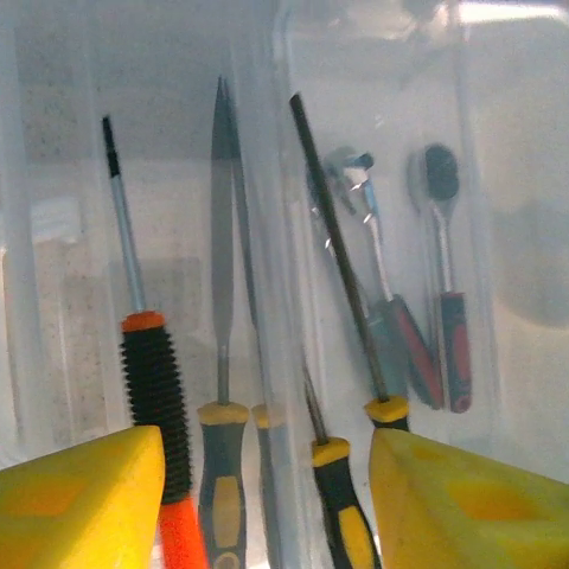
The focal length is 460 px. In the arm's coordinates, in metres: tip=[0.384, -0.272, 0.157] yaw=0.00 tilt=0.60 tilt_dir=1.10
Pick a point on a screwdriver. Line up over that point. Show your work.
Screwdriver: at (347, 528)
Spot straight below the gripper: (210, 395)
Offset right in the image ≈ 0.048 m
Offset up in the image ≈ -0.047 m
Image right, in the arm's axes = (cos(yaw), sin(yaw)) = (cos(0.00), sin(0.00)) = (1.000, 0.000)
Image up, in the arm's axes = (-sin(yaw), cos(yaw)) = (0.000, 1.000)
Move = offset right × image right + offset up × image up = 0.048 × (1.000, 0.000) + (-0.047) × (0.000, 1.000) = (0.048, -0.047) m
Target = tip + move = (0.384, -0.272) + (0.048, -0.047) = (0.432, -0.319) m
Length of the move = √(0.048² + (-0.047)²) = 0.067 m
Lined up to begin with (within 0.02 m)? 0.067 ≥ 0.02, so no
